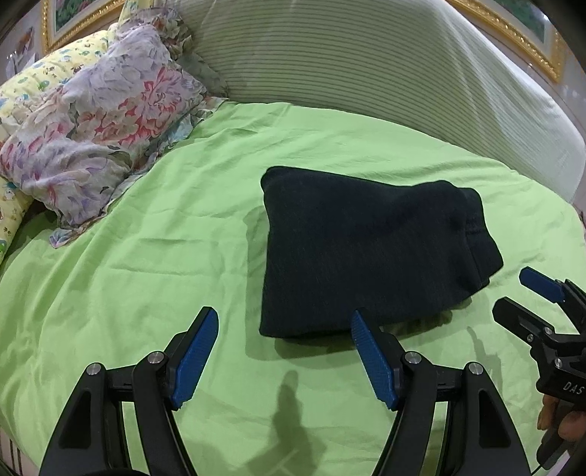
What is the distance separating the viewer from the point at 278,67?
1.258ft

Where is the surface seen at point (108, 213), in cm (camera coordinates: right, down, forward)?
(-24.7, -3.7, 24.4)

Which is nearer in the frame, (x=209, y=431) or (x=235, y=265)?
(x=209, y=431)

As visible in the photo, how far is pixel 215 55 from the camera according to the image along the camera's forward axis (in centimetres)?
37.1

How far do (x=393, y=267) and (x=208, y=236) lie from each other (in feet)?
0.661

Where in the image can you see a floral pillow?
(100,123)

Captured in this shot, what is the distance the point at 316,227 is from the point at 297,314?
7.6 cm

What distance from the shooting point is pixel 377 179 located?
1.136ft

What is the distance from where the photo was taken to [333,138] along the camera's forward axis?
387 millimetres

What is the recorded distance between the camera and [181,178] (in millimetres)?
306

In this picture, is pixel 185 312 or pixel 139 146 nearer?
pixel 185 312

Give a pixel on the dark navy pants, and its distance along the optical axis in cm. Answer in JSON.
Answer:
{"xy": [365, 252], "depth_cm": 19.7}

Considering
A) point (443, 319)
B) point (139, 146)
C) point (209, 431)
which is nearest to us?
point (209, 431)

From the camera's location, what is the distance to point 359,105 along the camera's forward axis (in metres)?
0.422

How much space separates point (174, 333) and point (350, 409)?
17.5 cm

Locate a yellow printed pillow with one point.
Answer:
(8, 108)

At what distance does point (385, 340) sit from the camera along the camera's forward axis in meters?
0.081

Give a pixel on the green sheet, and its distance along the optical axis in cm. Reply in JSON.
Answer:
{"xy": [137, 260], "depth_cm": 22.9}

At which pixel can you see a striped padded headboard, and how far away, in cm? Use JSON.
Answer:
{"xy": [365, 59], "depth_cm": 34.1}

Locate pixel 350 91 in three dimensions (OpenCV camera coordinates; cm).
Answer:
(11.9, -30.2, 40.3)

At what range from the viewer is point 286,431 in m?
0.143

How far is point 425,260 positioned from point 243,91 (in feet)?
1.544
